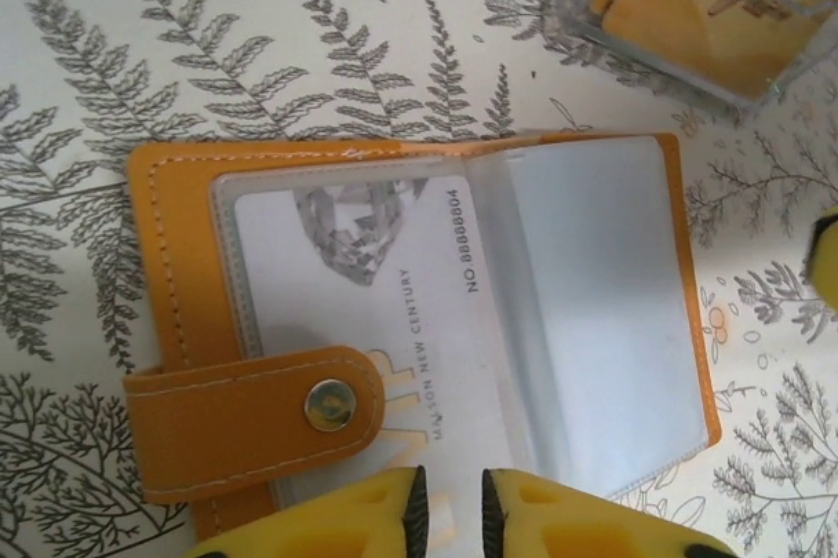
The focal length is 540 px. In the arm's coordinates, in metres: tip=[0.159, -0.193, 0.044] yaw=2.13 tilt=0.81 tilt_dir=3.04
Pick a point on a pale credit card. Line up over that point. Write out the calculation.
Pale credit card: pixel (352, 277)
Spot straight below the gripper: (396, 475)
Error right in the image ≈ -0.010 m
Error up in the image ≈ 0.042 m
Image right, in the arm's axes = (cos(yaw), sin(yaw)) = (cos(2.13), sin(2.13)) = (-0.531, 0.848)
Image up, in the arm's axes = (-sin(yaw), cos(yaw)) = (-0.848, -0.531)
Move = error right · image right + error up · image up = -0.010 · (-0.531, 0.848) + 0.042 · (-0.848, -0.531) = (-0.030, -0.031) m
Goal = tip + move = (0.159, -0.193) + (-0.030, -0.031) = (0.129, -0.224) m
Length of the move = √((-0.030)² + (-0.031)²) = 0.043 m
Lined up to begin with (within 0.02 m)? 0.043 ≥ 0.02, so no
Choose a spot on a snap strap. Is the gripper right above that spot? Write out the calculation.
Snap strap: pixel (250, 415)
Spot straight below the gripper: (396, 475)
Error right in the image ≈ -0.032 m
Error up in the image ≈ 0.014 m
Image right, in the arm's axes = (cos(yaw), sin(yaw)) = (cos(2.13), sin(2.13)) = (-0.531, 0.848)
Image up, in the arm's axes = (-sin(yaw), cos(yaw)) = (-0.848, -0.531)
Move = error right · image right + error up · image up = -0.032 · (-0.531, 0.848) + 0.014 · (-0.848, -0.531) = (0.005, -0.035) m
Goal = tip + move = (0.159, -0.193) + (0.005, -0.035) = (0.164, -0.228) m
Length of the move = √(0.005² + (-0.035)²) = 0.035 m
Lined up (within 0.02 m)? 0.035 ≥ 0.02, so no
